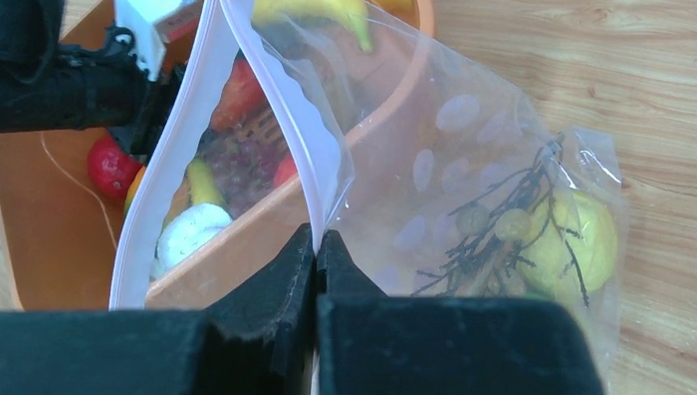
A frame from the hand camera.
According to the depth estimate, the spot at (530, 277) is 33 cm from the camera.
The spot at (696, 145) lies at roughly 34 cm from the camera.
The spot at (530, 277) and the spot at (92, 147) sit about 45 cm from each other.
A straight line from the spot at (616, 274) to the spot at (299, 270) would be 32 cm long.
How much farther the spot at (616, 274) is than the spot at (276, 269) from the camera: 23 cm.
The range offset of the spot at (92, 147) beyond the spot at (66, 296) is 10 cm.
